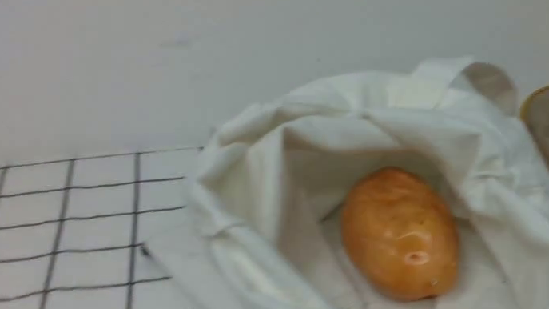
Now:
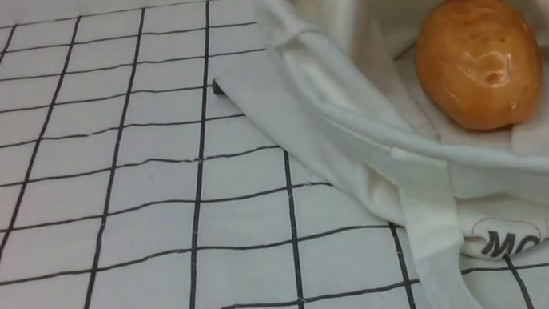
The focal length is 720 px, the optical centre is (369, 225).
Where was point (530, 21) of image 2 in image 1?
[446, 196]
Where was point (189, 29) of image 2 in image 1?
[118, 183]
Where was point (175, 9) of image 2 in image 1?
[104, 161]
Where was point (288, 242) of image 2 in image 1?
out of view
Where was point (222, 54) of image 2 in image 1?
[151, 210]
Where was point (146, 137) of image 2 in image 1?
[72, 302]
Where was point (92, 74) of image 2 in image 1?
[17, 230]
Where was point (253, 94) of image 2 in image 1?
[184, 258]
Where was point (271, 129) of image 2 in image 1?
[200, 296]
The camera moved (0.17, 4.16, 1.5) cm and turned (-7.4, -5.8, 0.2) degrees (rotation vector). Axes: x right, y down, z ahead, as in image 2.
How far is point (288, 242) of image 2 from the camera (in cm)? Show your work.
In image 1: out of view, so can't triangulate
Estimated depth ~ 35.1 cm
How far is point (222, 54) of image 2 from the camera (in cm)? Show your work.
In image 1: (151, 210)
Lens distortion: small
With the camera's turn undone = (151, 210) rotated by (7.4, 5.8, -0.2) degrees = (226, 118)
Disparity in y = 118 - 54 = 64 px
Pixels from centre = 118 - 225 = -107 px
Depth = (focal length * move down - pixels from centre * move ahead) / disparity = (720 * 4.16 - (-107) * 1.5) / 64 = (2995.2 - (-160.5)) / 64 = 3155.7 / 64 = 49.3 cm
